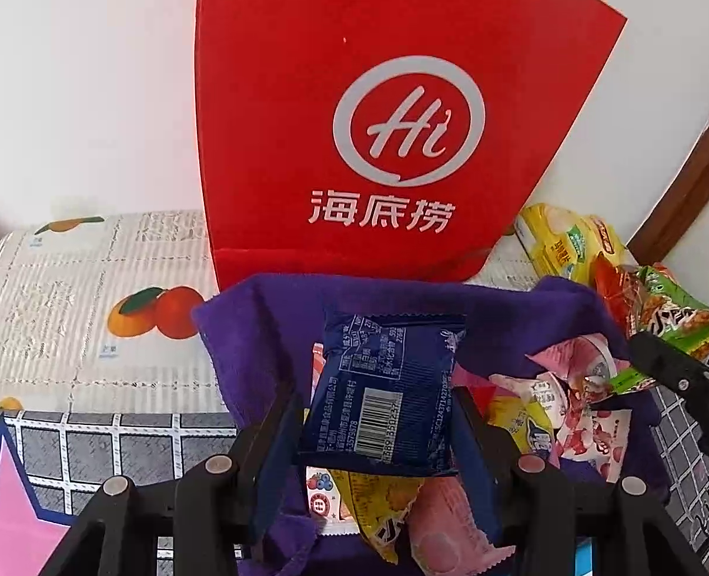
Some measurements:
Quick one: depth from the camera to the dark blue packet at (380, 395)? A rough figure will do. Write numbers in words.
One hundred twelve millimetres
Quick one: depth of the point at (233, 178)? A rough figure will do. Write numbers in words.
One hundred ninety-one millimetres
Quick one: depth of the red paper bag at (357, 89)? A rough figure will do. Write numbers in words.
One hundred fifty-seven millimetres
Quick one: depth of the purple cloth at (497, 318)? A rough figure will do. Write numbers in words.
Two hundred eighty-six millimetres
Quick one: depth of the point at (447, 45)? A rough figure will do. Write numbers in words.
One hundred forty millimetres
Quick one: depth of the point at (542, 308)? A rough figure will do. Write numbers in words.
Two hundred ninety-five millimetres
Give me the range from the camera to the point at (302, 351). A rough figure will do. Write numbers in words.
Two hundred forty-four millimetres
